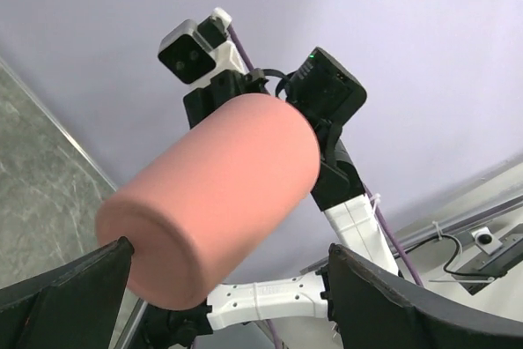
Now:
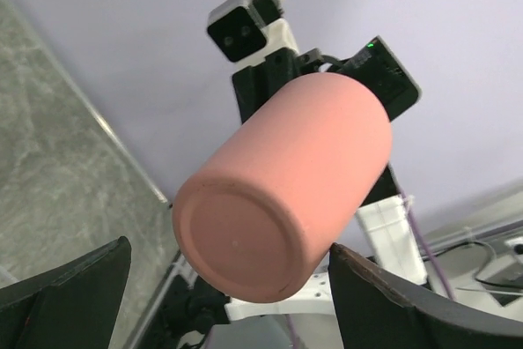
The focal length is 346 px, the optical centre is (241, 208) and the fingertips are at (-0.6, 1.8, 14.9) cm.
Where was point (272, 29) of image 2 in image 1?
[221, 51]
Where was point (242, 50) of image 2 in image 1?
[194, 73]
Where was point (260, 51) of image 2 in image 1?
[210, 72]
